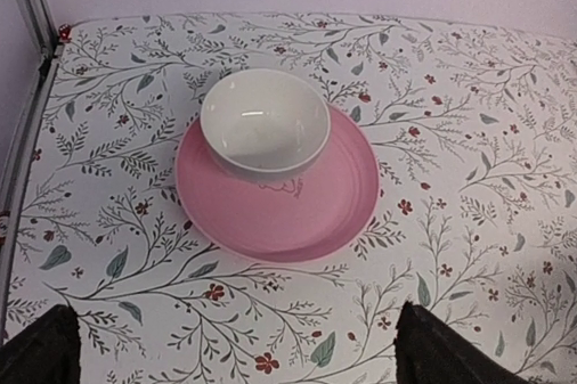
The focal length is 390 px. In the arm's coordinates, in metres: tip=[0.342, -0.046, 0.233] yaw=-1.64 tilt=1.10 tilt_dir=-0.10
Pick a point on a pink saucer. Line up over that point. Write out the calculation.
Pink saucer: pixel (300, 219)
Spot straight below the gripper: (224, 371)
Error right in the image: about 0.070 m
Error up in the image: about 0.138 m
Image right, in the arm's axes = (cos(yaw), sin(yaw)) = (cos(-1.64), sin(-1.64)) = (-0.069, -0.998)
Image up, in the arm's axes = (-sin(yaw), cos(yaw)) = (0.998, -0.069)
Move = error right * image right + error up * image up = 0.070 * (-0.069, -0.998) + 0.138 * (0.998, -0.069) = (0.133, -0.079) m
Target = tip + move = (0.342, -0.046) + (0.133, -0.079) = (0.475, -0.125) m
Length of the move = sqrt(0.133^2 + (-0.079)^2) = 0.155 m
Lined up to begin with (within 0.02 m)? 0.155 >= 0.02, so no
